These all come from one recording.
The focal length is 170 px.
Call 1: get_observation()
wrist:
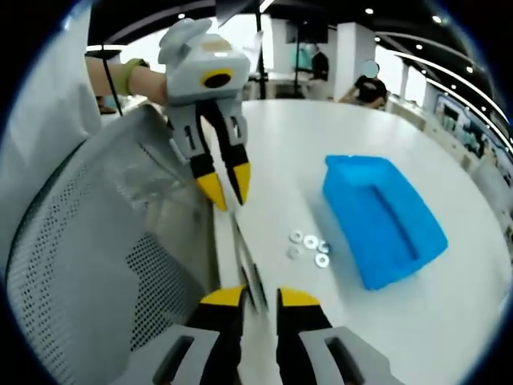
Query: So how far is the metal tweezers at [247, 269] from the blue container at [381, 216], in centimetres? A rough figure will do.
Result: 19 centimeters.
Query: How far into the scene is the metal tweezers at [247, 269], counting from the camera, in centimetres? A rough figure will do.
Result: 16 centimeters.
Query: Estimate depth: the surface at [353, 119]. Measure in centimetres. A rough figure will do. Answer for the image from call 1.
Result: 50 centimeters.
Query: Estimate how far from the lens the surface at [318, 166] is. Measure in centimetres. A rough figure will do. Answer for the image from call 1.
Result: 28 centimeters.
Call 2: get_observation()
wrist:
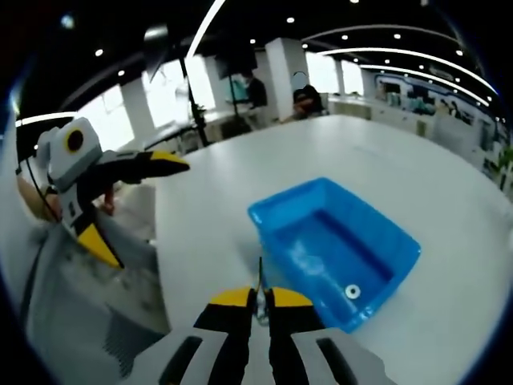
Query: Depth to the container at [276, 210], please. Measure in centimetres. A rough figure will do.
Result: 22 centimeters.
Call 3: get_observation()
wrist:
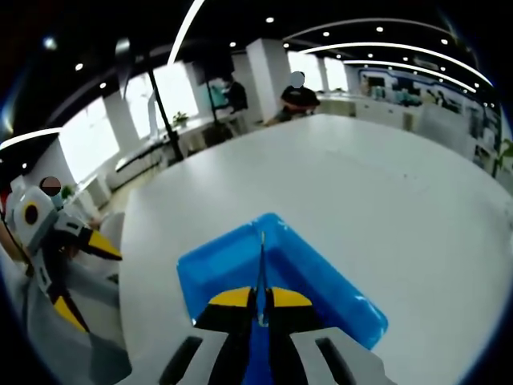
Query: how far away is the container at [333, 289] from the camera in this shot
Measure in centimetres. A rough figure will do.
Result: 12 centimeters.
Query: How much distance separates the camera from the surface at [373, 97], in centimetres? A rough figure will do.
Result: 336 centimeters.
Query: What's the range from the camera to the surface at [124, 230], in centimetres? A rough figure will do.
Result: 33 centimeters.
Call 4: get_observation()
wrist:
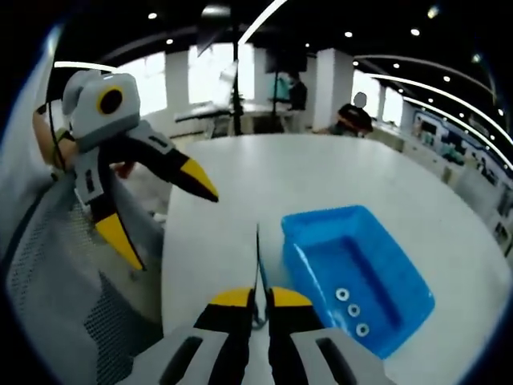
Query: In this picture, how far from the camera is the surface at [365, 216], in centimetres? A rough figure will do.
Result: 19 centimeters.
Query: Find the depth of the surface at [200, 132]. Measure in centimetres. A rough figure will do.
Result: 370 centimeters.
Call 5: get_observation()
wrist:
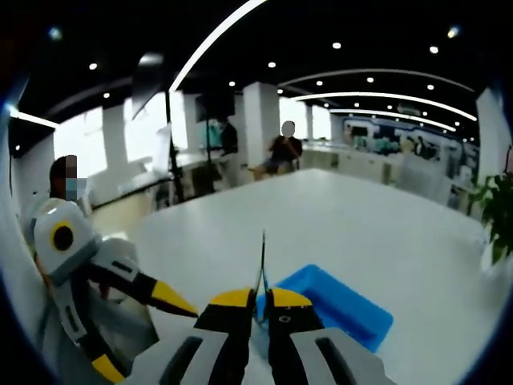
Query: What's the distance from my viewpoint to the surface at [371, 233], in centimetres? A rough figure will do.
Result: 41 centimeters.
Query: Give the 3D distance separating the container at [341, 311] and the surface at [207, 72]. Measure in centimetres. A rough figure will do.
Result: 431 centimeters.
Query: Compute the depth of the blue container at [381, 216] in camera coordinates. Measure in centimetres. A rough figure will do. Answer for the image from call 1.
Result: 19 centimeters.
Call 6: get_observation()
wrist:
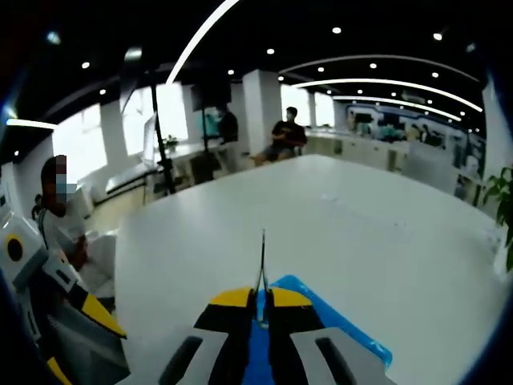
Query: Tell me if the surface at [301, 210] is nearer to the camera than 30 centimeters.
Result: No.
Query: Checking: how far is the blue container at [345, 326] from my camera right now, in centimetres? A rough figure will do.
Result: 13 centimeters.
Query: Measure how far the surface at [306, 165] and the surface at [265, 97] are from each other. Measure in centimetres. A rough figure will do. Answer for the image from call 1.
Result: 78 centimeters.
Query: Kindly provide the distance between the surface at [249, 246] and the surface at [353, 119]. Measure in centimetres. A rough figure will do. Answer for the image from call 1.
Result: 61 centimeters.
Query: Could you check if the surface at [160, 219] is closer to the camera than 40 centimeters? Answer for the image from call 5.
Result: No.
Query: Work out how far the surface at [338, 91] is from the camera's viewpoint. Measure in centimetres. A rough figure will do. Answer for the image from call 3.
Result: 407 centimeters.
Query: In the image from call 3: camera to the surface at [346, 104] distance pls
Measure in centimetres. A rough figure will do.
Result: 245 centimeters.
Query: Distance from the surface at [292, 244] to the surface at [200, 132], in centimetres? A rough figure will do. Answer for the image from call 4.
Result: 425 centimeters.
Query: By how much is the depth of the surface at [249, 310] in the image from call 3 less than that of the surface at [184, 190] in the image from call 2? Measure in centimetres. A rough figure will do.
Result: 32 centimeters.
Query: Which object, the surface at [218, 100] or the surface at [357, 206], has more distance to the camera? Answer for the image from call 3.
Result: The surface at [218, 100].
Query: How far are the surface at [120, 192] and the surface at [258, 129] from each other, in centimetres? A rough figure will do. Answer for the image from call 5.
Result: 379 centimeters.
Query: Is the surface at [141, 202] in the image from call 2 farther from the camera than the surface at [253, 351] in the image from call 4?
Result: Yes.
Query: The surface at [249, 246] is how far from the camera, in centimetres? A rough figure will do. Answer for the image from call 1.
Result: 18 centimeters.
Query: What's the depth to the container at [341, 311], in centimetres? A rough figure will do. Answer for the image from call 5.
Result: 21 centimeters.
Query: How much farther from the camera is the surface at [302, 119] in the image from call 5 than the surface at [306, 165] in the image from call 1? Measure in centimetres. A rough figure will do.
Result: 479 centimeters.
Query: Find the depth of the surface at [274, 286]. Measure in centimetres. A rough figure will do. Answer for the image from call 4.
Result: 17 centimeters.
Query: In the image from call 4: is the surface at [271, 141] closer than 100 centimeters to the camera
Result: Yes.
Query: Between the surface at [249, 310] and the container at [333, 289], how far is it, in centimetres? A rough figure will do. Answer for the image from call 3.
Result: 9 centimeters.
